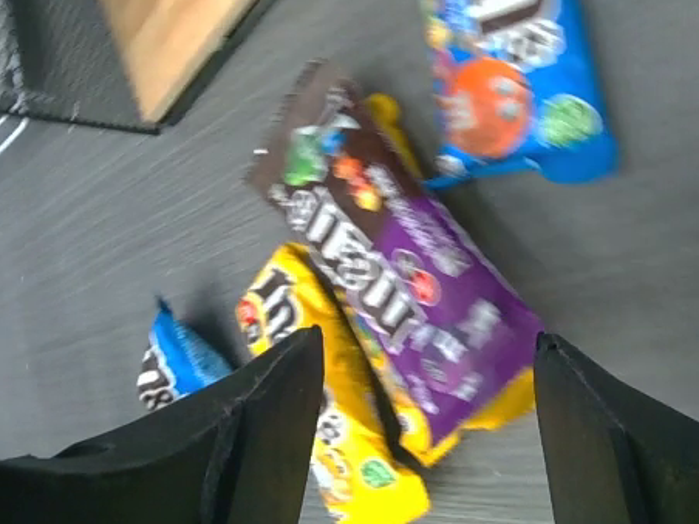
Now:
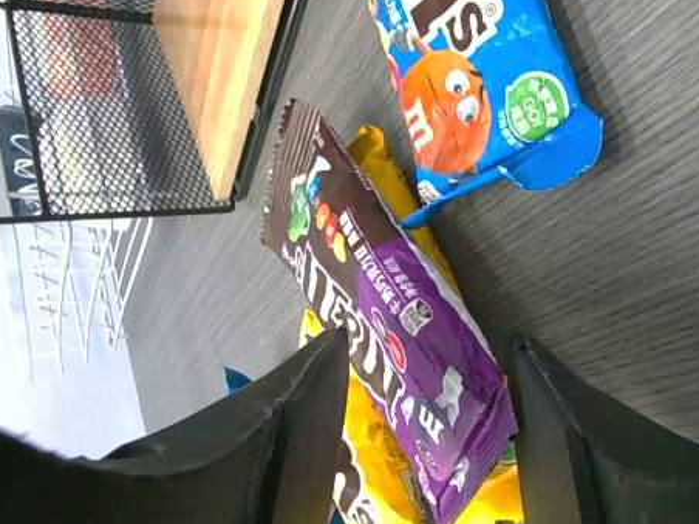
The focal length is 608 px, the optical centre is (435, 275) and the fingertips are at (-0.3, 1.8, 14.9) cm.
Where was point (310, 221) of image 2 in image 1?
[324, 170]
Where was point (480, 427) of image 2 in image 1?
[506, 349]
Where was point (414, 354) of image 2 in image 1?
[448, 289]
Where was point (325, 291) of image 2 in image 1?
[335, 232]
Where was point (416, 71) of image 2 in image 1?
[469, 69]
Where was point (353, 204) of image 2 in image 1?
[386, 163]
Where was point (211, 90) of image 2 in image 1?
[161, 9]
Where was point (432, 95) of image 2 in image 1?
[480, 91]
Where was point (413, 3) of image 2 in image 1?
[475, 14]
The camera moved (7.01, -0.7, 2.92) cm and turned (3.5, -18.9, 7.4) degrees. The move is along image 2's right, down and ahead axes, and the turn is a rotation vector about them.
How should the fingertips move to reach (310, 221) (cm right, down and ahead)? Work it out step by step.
Same point in image 1: (324, 170)
Lens distortion: small
Corrected for the turn = (324, 170) rotated by (-3.5, 18.9, -7.4) degrees = (516, 211)
Parallax in x = 516 - 310 = 206 px
Pixels from centre = 516 - 435 = 81 px
Depth = (focal length * move right - pixels from centre * move ahead) / parallax = (608 * 7.01 - 81 * 2.92) / 206 = (4262.08 - 236.52) / 206 = 4025.56 / 206 = 19.5 cm
Right of the camera = (x - centre x) * depth / focal length = (310 - 435) * 19.5 / 608 = -4.0 cm
Down from the camera = (y - centre y) * depth / focal length = (221 - 275) * 19.5 / 608 = -1.7 cm
Offset = (right, down, depth) - fingertips = (-4.0, -1.7, 19.5) - (-0.3, 1.8, 14.9) = (-3.7, -3.5, 4.6) cm
Between the fingers? no
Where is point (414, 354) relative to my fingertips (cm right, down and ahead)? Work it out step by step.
Same point in image 1: (448, 289)
Lens distortion: small
Corrected for the turn = (448, 289) rotated by (-3.5, 18.9, -7.4) degrees = (662, 313)
Parallax in x = 662 - 414 = 248 px
Pixels from centre = 662 - 435 = 227 px
Depth = (focal length * move right - pixels from centre * move ahead) / parallax = (608 * 7.01 - 227 * 2.92) / 248 = (4262.08 - 662.84) / 248 = 3599.24 / 248 = 14.5 cm
Right of the camera = (x - centre x) * depth / focal length = (414 - 435) * 14.5 / 608 = -0.5 cm
Down from the camera = (y - centre y) * depth / focal length = (354 - 275) * 14.5 / 608 = 1.9 cm
Offset = (right, down, depth) - fingertips = (-0.5, 1.9, 14.5) - (-0.3, 1.8, 14.9) = (-0.2, 0.1, -0.4) cm
Between the fingers? yes
